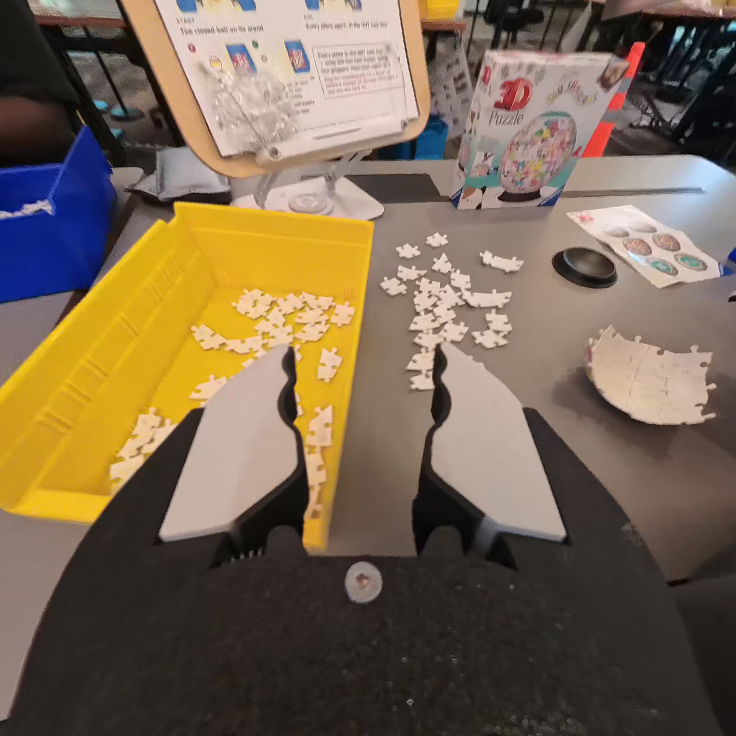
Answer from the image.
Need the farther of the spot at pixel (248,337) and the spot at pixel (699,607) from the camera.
spot at pixel (248,337)

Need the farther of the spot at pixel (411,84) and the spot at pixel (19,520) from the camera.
spot at pixel (411,84)

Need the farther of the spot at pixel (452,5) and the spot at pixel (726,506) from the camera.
spot at pixel (452,5)

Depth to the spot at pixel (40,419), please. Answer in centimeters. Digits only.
20.8

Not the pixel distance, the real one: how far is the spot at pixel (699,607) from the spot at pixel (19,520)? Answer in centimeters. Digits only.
51.0

